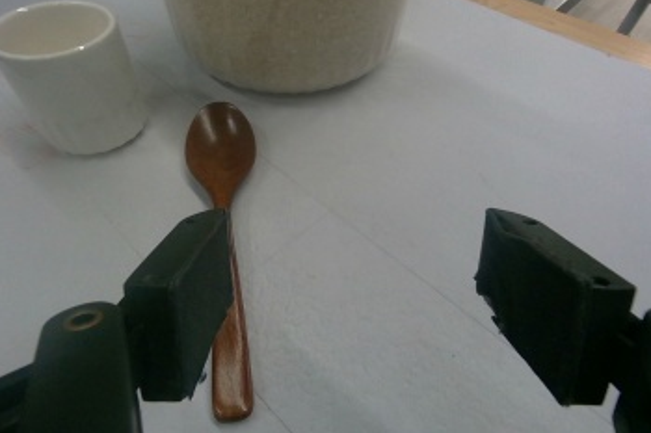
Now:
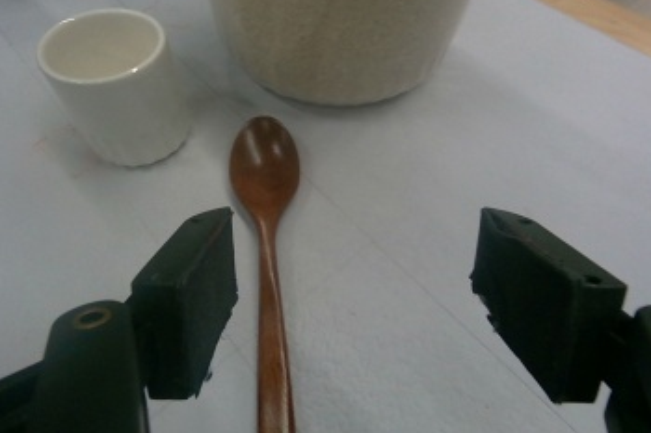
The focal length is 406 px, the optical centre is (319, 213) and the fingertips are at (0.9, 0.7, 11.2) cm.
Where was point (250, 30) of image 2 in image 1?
[201, 18]
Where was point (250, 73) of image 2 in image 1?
[206, 67]
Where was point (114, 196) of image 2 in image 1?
[70, 185]
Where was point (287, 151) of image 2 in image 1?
[242, 128]
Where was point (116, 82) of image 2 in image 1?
[63, 58]
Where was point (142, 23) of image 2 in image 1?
[93, 11]
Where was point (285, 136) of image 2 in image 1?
[240, 118]
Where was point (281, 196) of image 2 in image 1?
[238, 172]
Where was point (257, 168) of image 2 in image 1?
[213, 147]
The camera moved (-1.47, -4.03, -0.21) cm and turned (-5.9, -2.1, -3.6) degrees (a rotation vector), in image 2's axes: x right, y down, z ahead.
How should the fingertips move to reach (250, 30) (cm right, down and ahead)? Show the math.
Match in image 1: (201, 18)
Lens distortion: small
Without the rotation = (201, 18) rotated by (5.9, 2.1, 3.6) degrees = (225, -41)
Disparity in y = -41 - 30 = -71 px
Pixels from centre = -41 - 213 = -254 px
Depth = (focal length * move down - pixels from centre * move ahead) / disparity = (406 * (-4.03) - (-254) * (-0.21)) / (-71) = (-1636.18 - 53.34) / (-71) = -1689.52 / (-71) = 23.8 cm
Right of the camera = (x - centre x) * depth / focal length = (250 - 319) * 23.8 / 406 = -4.0 cm
Down from the camera = (y - centre y) * depth / focal length = (30 - 213) * 23.8 / 406 = -10.7 cm
Offset = (right, down, depth) - fingertips = (-4.0, -10.7, 23.8) - (0.9, 0.7, 11.2) = (-4.9, -11.4, 12.6) cm
Is that point where the fingertips would close? no
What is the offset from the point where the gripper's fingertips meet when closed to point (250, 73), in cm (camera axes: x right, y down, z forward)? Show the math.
Match in image 1: (206, 67)
Lens distortion: small
Without the rotation = (206, 67) rotated by (5.9, 2.1, 3.6) degrees = (228, 13)
Disparity in y = 13 - 73 = -60 px
Pixels from centre = 13 - 213 = -200 px
Depth = (focal length * move down - pixels from centre * move ahead) / disparity = (406 * (-4.03) - (-200) * (-0.21)) / (-60) = (-1636.18 - 42) / (-60) = -1678.18 / (-60) = 28.0 cm
Right of the camera = (x - centre x) * depth / focal length = (250 - 319) * 28.0 / 406 = -4.8 cm
Down from the camera = (y - centre y) * depth / focal length = (73 - 213) * 28.0 / 406 = -9.7 cm
Offset = (right, down, depth) - fingertips = (-4.8, -9.7, 28.0) - (0.9, 0.7, 11.2) = (-5.7, -10.4, 16.8) cm
Is that point where the fingertips would close? no
